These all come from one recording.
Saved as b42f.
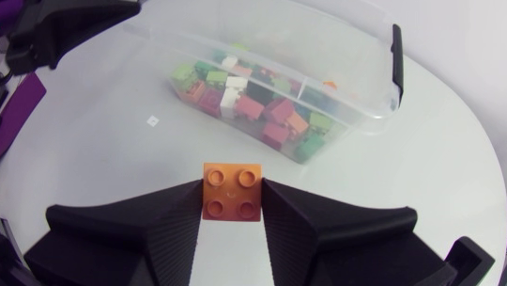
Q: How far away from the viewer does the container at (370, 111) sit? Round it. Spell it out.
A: twelve centimetres
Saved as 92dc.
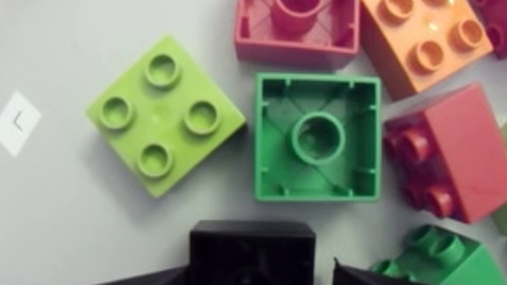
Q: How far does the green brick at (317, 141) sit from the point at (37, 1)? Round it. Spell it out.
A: eleven centimetres
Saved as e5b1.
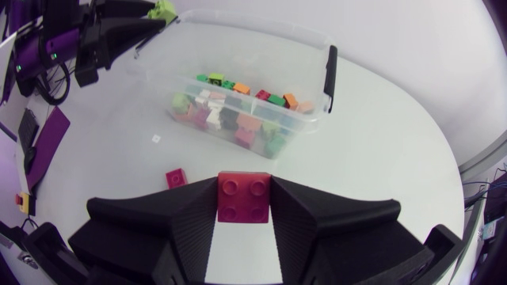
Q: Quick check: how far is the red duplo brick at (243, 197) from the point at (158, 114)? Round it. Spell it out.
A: thirty-five centimetres
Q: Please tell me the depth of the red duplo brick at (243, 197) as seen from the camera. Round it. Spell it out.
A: nine centimetres
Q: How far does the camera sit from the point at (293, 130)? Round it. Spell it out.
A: seventeen centimetres
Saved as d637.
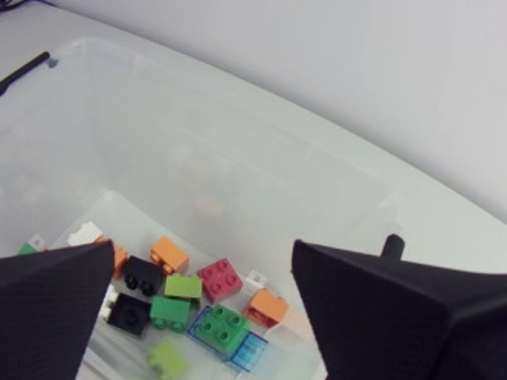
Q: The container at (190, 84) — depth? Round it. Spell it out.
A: twenty-three centimetres
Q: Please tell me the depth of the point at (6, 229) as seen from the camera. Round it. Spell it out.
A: twenty-five centimetres
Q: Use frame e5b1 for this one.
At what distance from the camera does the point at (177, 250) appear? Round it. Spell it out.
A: four centimetres
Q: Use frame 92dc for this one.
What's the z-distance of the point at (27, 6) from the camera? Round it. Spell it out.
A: twelve centimetres
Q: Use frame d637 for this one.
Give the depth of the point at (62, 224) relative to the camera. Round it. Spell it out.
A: thirty-two centimetres
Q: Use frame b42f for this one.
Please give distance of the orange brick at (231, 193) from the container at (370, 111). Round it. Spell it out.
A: ten centimetres
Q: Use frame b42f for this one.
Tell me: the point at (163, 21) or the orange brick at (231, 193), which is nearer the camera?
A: the orange brick at (231, 193)
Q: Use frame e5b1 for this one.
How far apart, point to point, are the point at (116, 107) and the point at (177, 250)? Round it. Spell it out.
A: forty-nine centimetres
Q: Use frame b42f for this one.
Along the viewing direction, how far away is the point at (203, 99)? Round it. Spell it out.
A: twenty-seven centimetres
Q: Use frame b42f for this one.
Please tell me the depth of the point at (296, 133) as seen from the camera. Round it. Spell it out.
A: twenty-two centimetres
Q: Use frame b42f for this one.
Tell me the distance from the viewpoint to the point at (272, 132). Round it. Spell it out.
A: twenty-five centimetres
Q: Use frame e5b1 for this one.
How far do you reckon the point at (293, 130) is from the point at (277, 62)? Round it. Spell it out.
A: nineteen centimetres
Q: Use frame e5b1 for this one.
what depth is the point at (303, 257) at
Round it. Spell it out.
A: five centimetres
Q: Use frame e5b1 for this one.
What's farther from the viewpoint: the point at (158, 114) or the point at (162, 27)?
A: the point at (158, 114)
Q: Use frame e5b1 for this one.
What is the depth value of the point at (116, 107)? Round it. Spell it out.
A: thirty-nine centimetres
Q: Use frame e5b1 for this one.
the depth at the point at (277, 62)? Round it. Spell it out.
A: thirty-one centimetres
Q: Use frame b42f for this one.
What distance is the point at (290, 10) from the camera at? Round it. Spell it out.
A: twenty-five centimetres
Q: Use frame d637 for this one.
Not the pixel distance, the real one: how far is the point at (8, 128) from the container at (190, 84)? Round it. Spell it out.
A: fourteen centimetres
